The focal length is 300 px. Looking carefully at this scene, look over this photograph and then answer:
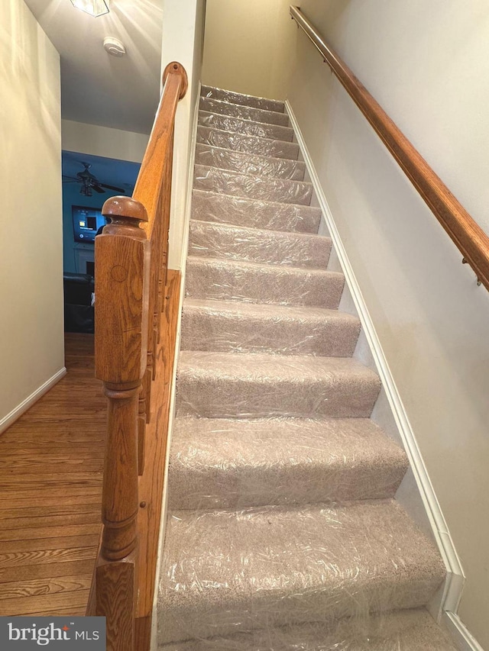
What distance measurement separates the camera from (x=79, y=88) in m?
2.56

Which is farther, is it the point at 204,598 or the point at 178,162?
the point at 178,162

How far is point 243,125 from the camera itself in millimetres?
2506

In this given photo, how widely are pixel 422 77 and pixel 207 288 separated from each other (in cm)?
122

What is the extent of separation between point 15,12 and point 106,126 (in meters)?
1.63

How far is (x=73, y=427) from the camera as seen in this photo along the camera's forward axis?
2096 millimetres

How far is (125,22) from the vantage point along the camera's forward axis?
1.80 m

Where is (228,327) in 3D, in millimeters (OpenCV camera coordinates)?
(-74, 7, 1357)

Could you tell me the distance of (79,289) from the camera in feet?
14.1

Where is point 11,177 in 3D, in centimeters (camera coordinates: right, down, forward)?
(-141, -89, 181)

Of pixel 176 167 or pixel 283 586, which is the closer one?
pixel 283 586

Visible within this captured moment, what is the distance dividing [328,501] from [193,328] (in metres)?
0.85

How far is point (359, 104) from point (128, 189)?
589 cm

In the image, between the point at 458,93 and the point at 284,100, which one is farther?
the point at 284,100

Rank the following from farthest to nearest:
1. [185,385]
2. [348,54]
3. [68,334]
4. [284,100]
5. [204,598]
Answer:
[68,334] → [284,100] → [348,54] → [185,385] → [204,598]

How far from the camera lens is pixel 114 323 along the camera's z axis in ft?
1.47

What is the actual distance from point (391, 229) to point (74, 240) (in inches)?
285

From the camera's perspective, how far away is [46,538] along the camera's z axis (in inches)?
52.0

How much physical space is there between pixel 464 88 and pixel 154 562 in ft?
5.44

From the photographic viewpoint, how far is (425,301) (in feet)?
3.63

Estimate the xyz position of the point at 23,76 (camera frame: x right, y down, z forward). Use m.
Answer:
(-1.35, -1.52, 1.84)

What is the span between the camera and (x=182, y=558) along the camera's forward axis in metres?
0.81

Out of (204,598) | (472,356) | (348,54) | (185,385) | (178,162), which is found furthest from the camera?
(348,54)
